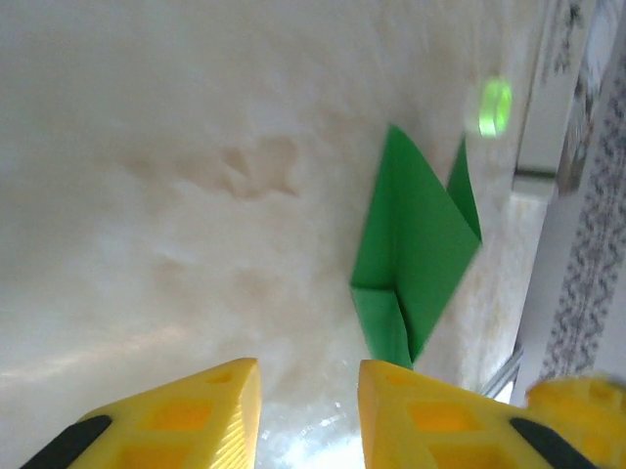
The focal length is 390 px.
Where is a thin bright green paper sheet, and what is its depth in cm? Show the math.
Position in the image: (421, 241)
Endpoints: (363, 235), (469, 262)
Span in the image = sqrt((469 - 363)^2 + (262 - 235)^2) = 109 px
True span ≈ 6.3 cm
Depth = focal length * true span / span in the image = 390 * 6.3 / 109 = 22.5 cm
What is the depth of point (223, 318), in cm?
16.2
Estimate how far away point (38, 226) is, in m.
0.106
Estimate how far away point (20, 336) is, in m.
0.108
